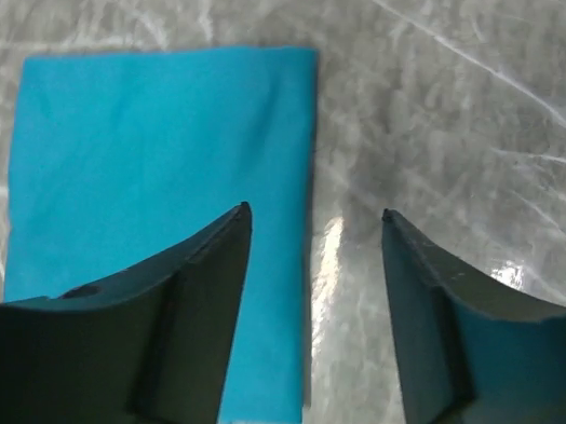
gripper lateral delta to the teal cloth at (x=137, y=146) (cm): 12.1 left
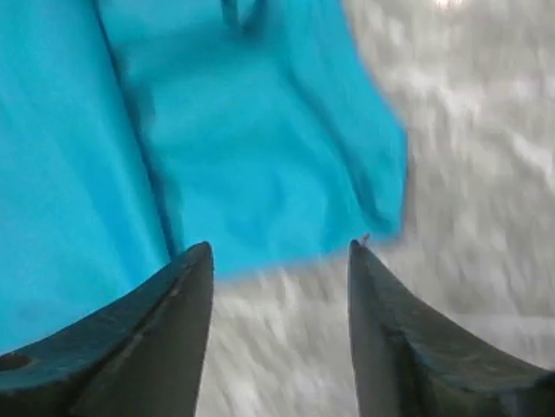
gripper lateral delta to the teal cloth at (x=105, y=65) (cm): 8.3 left
